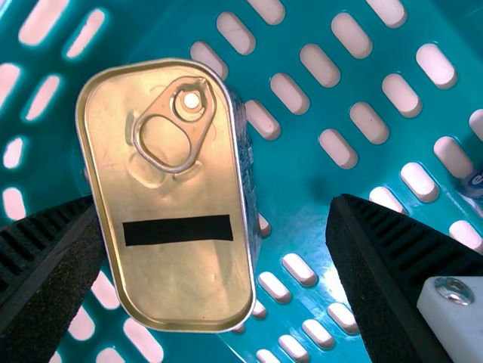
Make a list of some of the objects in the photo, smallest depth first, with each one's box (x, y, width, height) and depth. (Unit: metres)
- gold sardine can: [76, 58, 184, 274]; 0.094 m
- teal plastic basket: [0, 0, 483, 362]; 0.135 m

